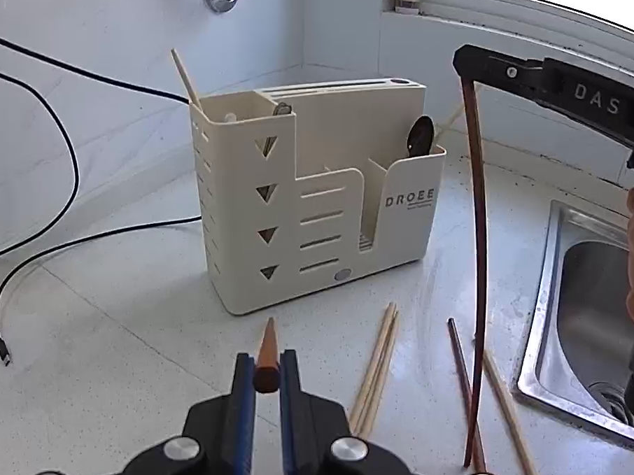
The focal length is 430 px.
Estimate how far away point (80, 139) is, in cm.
44.9
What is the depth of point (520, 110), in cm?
56.1
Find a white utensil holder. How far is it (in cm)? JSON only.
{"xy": [314, 197], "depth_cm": 32.6}
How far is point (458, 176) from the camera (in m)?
0.589
